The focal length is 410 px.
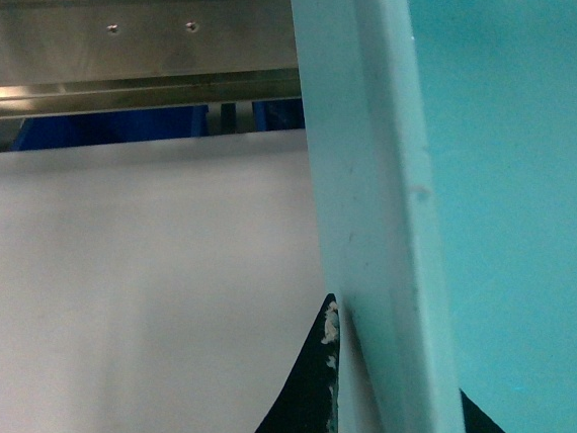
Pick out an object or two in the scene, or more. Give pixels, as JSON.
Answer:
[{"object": "bin", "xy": [382, 220]}]

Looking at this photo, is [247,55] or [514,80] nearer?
[514,80]

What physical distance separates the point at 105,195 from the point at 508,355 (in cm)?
34.5

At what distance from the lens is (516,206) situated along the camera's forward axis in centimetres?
15.5

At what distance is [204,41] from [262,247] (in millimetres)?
182

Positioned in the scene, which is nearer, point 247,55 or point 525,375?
point 525,375

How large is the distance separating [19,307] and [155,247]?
4.69 inches

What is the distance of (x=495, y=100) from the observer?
16.0cm

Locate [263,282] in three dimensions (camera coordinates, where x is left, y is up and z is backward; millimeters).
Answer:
(23, -61, -380)

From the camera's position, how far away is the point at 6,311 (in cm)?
35.7

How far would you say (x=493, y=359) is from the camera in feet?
0.480

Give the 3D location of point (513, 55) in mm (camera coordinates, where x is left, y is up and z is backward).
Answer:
(-92, 67, -163)

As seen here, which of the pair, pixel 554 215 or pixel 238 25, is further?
pixel 238 25

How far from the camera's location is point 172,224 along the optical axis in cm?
38.6

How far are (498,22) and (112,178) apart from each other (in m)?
0.330

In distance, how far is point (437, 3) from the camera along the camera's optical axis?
0.525 feet

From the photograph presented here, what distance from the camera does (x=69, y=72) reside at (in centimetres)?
30.7

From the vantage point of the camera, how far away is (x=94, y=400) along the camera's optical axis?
0.321m
